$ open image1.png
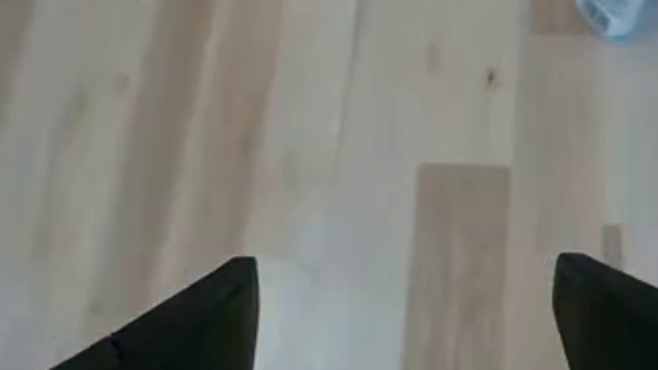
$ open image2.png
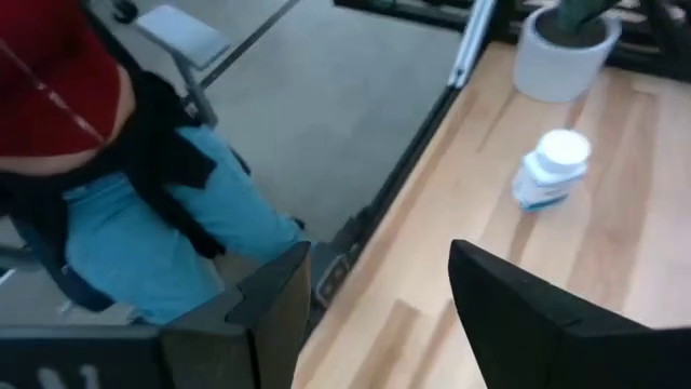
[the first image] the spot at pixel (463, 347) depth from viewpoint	30 cm
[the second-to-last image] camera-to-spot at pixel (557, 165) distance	31 cm
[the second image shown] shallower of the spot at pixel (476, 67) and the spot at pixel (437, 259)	The spot at pixel (437, 259)
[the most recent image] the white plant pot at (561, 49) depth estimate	39 cm
